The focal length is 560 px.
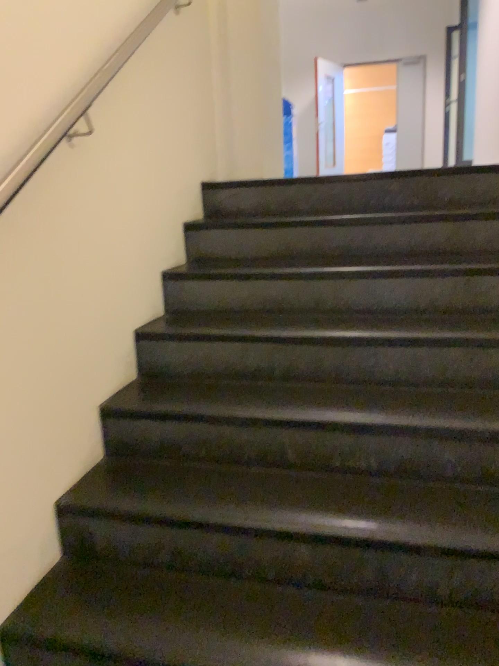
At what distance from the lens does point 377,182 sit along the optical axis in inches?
93.3

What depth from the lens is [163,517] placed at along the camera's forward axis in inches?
55.3

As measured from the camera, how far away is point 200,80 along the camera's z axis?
102 inches

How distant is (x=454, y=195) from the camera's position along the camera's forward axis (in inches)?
88.3

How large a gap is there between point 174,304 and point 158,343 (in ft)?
0.81

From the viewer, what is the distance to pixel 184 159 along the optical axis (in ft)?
7.95

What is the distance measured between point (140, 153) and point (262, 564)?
1.41 m

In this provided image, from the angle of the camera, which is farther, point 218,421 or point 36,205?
point 218,421

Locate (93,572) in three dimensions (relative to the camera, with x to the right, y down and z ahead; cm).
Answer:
(-40, 64, 144)

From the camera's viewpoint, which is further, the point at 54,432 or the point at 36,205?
the point at 54,432

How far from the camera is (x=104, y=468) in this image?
1.66m

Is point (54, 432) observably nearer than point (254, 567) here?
No

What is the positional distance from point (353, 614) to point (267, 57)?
93.2 inches

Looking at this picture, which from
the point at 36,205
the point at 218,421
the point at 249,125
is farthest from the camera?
the point at 249,125

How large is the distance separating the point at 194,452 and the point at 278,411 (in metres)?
0.27

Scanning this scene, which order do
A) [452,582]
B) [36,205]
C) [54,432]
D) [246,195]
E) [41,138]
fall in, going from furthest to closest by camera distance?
[246,195]
[54,432]
[36,205]
[41,138]
[452,582]

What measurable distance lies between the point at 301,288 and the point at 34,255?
0.94 meters

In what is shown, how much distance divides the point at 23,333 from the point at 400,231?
4.67 feet

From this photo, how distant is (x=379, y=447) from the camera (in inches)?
58.6

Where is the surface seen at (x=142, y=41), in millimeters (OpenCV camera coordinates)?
(-367, -988, 1934)

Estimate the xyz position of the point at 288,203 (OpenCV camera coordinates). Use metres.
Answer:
(0.18, -0.54, 2.44)

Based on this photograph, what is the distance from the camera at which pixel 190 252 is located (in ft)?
7.62

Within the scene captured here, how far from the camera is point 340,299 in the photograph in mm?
1948
